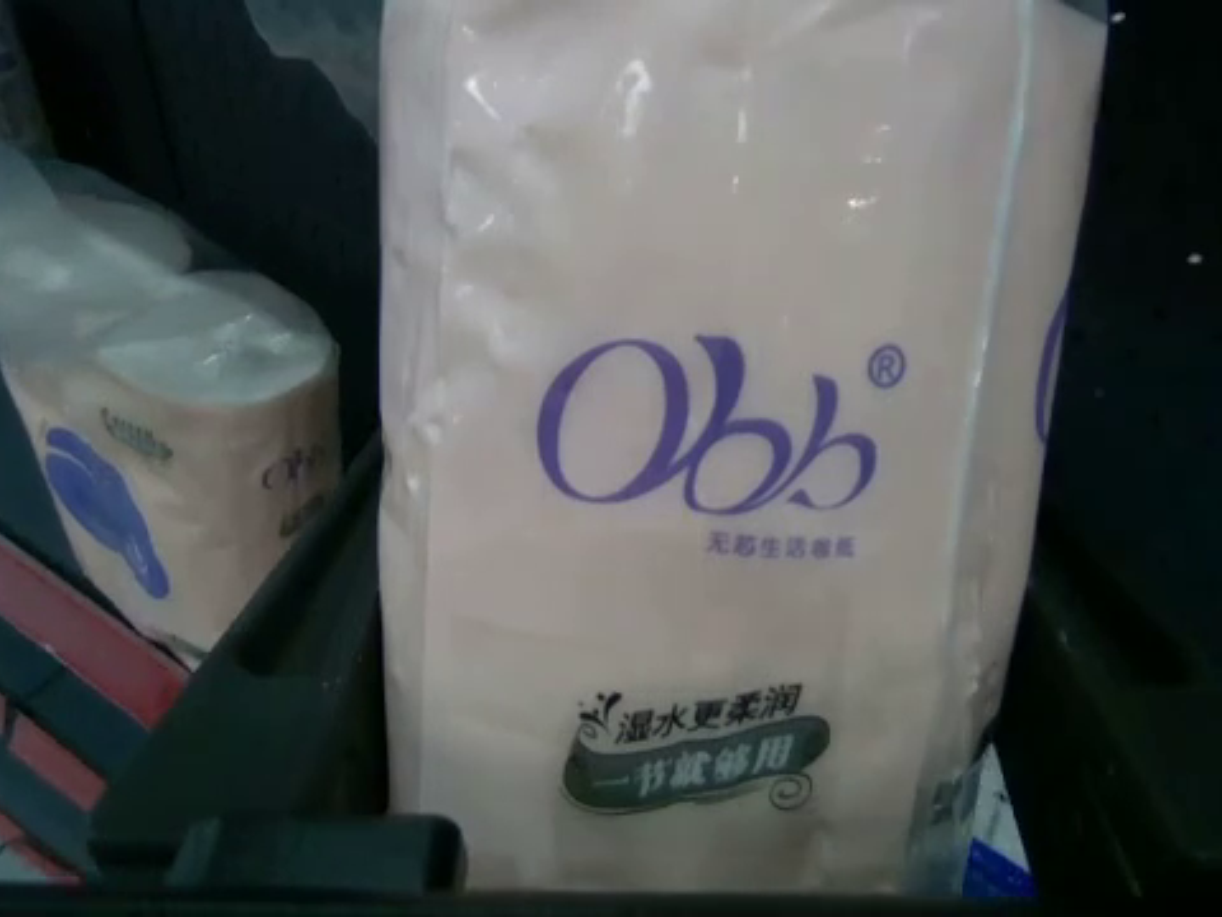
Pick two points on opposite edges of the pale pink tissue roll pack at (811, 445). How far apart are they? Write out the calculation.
Physical size ~ 6.3 cm
Edges: (388, 445), (1042, 445)
Apparent size = 1042 - 388 = 654 px
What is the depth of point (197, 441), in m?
0.280
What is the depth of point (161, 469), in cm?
29.5
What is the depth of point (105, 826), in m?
0.063
